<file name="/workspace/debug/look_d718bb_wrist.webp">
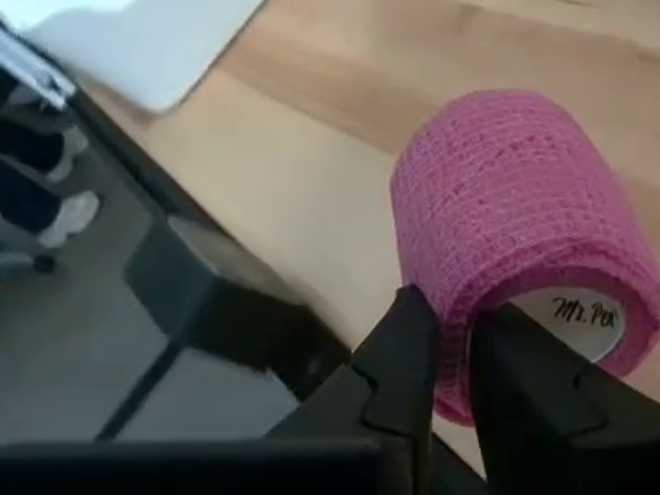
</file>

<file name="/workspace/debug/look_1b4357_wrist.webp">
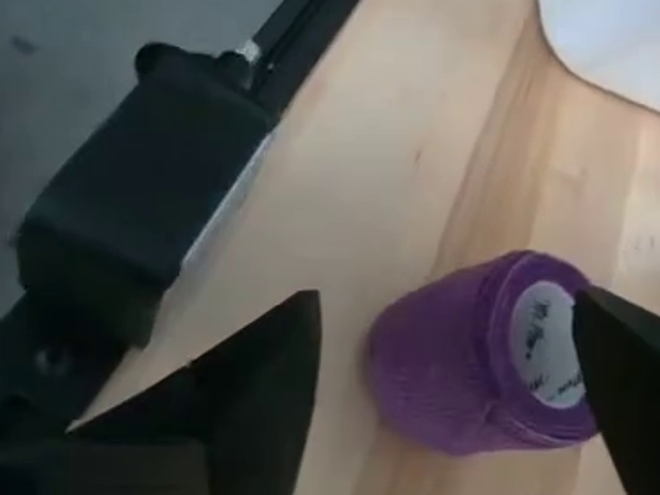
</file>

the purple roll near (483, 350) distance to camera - 12.3 centimeters
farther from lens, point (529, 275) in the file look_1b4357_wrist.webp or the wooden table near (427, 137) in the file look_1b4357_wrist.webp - the wooden table near (427, 137) in the file look_1b4357_wrist.webp
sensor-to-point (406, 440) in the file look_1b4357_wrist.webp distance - 16.6 centimeters
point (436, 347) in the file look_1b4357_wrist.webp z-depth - 13.7 centimeters
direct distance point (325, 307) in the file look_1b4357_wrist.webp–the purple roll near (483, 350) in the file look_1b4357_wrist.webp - 5.6 centimeters
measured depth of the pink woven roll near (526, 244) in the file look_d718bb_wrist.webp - 8.8 centimeters
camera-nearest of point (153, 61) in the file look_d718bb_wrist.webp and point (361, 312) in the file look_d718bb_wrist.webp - point (361, 312) in the file look_d718bb_wrist.webp
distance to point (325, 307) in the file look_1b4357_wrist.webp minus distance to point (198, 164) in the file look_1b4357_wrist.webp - 6.3 centimeters
